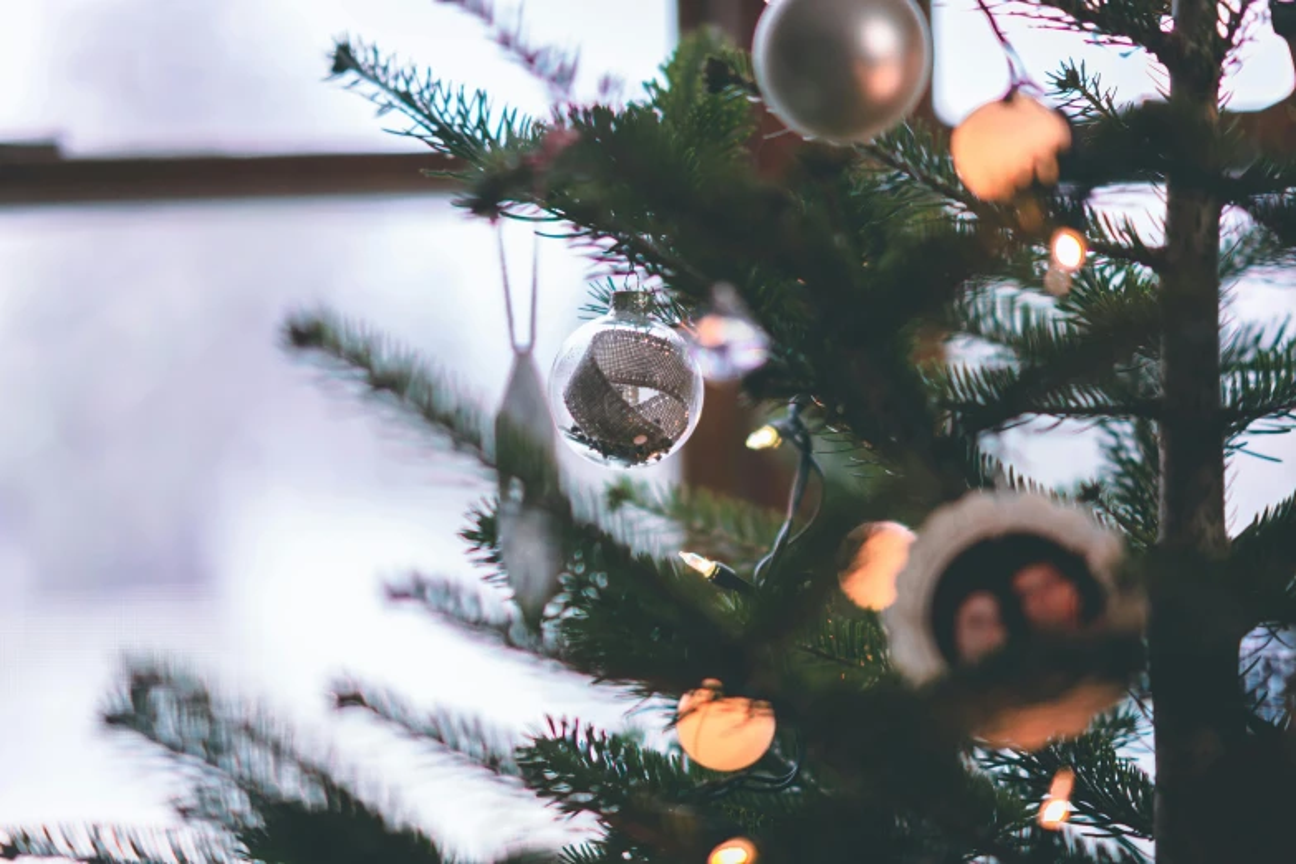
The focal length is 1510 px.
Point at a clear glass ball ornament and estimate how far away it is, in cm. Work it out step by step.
Position in the image: (626, 388)
Edges: (624, 467), (626, 292)
Span in pixels = sqrt((626 - 624)^2 + (467 - 292)^2) = 175 px
Actual span: about 7.9 cm
Distance from the camera = focal length * actual span / span in pixels = 1510 * 7.9 / 175 = 68.2 cm
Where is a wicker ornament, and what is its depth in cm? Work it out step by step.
Position in the image: (1012, 600)
Edges: (919, 533), (1121, 686)
Span in pixels = sqrt((1121 - 919)^2 + (686 - 533)^2) = 253 px
Actual span: about 7.8 cm
Distance from the camera = focal length * actual span / span in pixels = 1510 * 7.8 / 253 = 46.6 cm
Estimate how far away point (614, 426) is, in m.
0.681
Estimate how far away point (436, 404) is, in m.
0.392
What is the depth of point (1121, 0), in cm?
57.2
